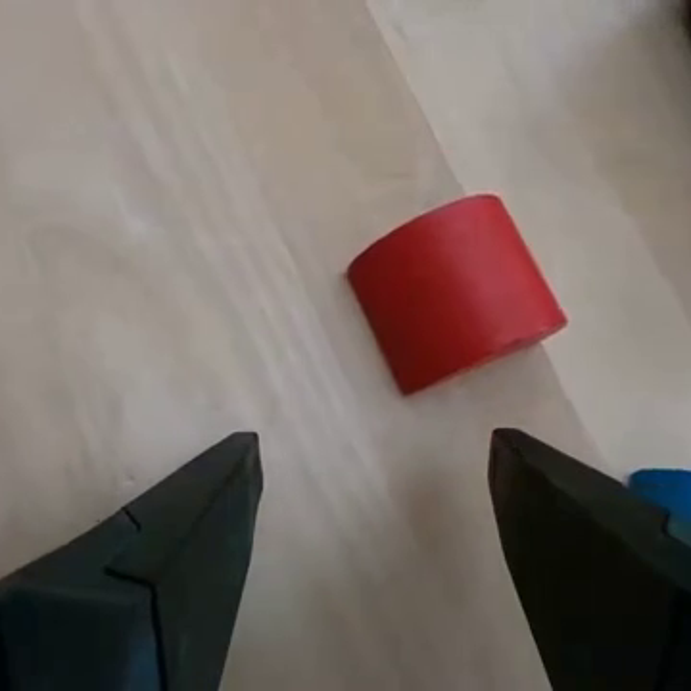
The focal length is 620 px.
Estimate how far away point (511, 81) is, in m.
0.16
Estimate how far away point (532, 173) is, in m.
0.15
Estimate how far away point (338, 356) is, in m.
0.12
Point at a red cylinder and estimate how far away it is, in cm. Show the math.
Location: (453, 294)
Edges: (373, 328), (531, 254)
Span in the image = √((531 - 373)² + (328 - 254)²) = 174 px
Real span ≈ 3.5 cm
Distance = focal length × real span / span in the image = 620 × 3.5 / 174 = 12.5 cm
